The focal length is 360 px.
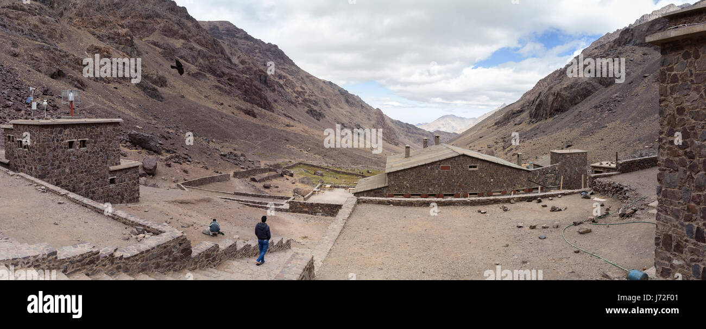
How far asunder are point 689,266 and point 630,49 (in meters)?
93.0

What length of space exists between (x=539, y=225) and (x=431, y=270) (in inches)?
223

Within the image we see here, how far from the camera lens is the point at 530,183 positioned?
27.0 m

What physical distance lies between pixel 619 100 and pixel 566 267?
71.5 m

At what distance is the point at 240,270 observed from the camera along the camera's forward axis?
9.21 m

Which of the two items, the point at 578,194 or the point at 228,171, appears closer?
the point at 578,194

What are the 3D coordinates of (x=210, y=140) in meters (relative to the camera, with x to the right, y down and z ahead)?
(-24.34, -4.05, 61.19)

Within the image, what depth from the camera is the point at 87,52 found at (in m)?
67.1

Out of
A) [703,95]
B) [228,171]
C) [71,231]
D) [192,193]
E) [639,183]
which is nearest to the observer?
[703,95]

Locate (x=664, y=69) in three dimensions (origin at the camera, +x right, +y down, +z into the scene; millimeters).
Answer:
(5920, -1801, 6785)

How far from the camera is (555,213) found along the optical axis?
1405 cm

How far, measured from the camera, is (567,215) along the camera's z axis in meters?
13.4

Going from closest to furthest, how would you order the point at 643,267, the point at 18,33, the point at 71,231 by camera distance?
1. the point at 643,267
2. the point at 71,231
3. the point at 18,33

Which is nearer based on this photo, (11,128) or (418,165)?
(11,128)

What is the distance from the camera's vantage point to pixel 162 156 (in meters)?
41.2

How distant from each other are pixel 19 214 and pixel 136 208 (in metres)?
5.42

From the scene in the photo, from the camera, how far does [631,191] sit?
45.2 feet

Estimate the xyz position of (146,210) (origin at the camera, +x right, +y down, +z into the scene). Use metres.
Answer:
(-9.36, 2.10, 16.17)

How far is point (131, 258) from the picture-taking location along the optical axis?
8070 millimetres

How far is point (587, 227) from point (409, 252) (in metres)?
5.62

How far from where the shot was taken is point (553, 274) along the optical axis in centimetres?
845

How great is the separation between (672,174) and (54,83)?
208ft
